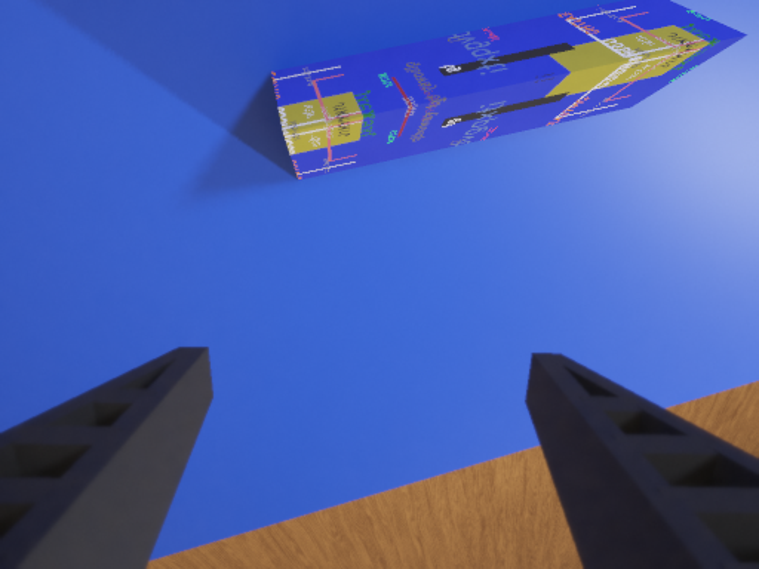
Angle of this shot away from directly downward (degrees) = 43°
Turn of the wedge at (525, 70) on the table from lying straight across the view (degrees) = 7°
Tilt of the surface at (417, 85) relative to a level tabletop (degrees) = 90°
